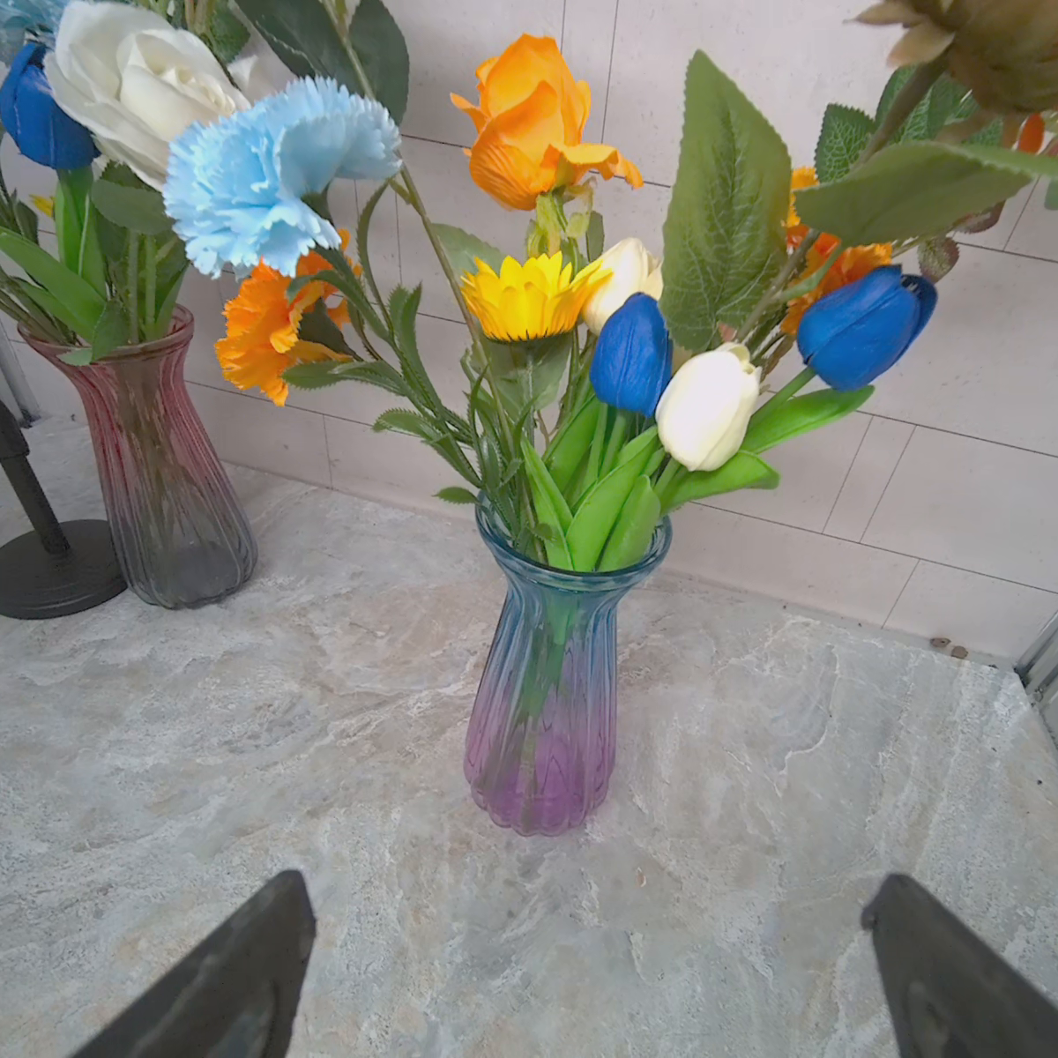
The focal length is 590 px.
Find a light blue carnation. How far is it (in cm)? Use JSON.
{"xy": [270, 156], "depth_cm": 16.9}
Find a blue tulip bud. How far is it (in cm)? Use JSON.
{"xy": [863, 324], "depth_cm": 19.9}
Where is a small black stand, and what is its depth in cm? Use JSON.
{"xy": [52, 575], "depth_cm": 50.1}
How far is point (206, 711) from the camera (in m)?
0.441
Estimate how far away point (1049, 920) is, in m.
0.403
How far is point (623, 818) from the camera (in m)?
0.420
